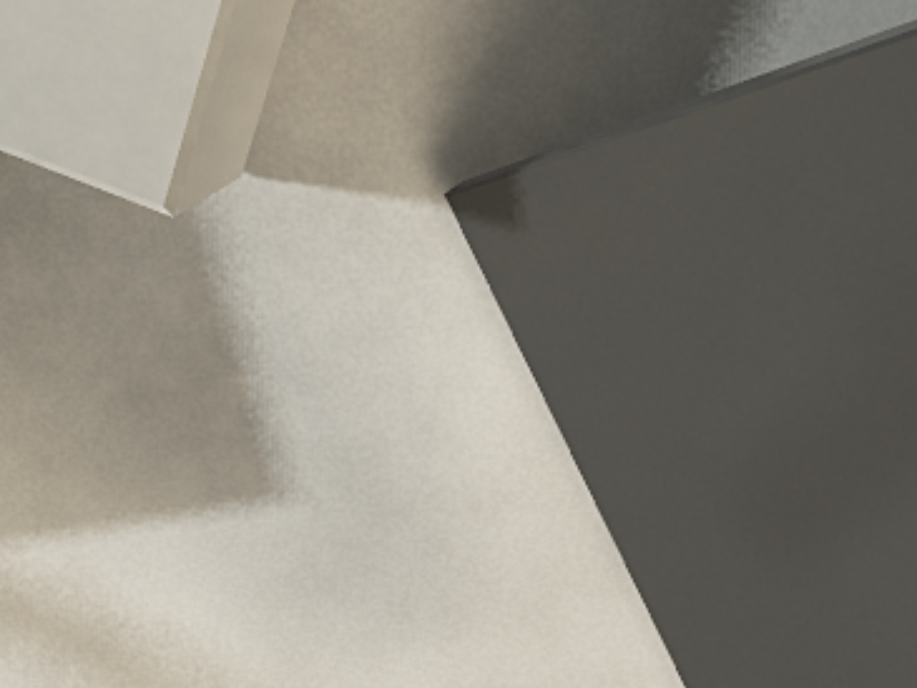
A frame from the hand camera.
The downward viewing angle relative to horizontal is 72°.
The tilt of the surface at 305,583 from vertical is 90°.
